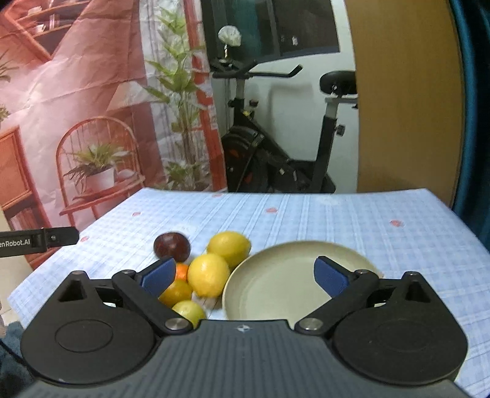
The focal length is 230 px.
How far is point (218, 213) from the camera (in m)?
0.503
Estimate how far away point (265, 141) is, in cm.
122.3
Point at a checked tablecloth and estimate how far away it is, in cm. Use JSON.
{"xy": [352, 220], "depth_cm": 39.7}
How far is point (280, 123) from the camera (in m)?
1.421
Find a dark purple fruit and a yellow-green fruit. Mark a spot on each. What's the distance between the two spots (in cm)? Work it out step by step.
Dark purple fruit: at (171, 245), depth ≈ 32.4 cm
Yellow-green fruit: at (187, 310), depth ≈ 21.7 cm
Gap across the image ≈ 6.9 cm
Depth gap = 32.4 − 21.7 = 10.7 cm
Distance = √(gap across the image² + depth gap²) = √(6.9² + 10.7²) = 12.7 cm
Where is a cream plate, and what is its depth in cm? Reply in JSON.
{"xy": [276, 294], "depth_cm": 26.4}
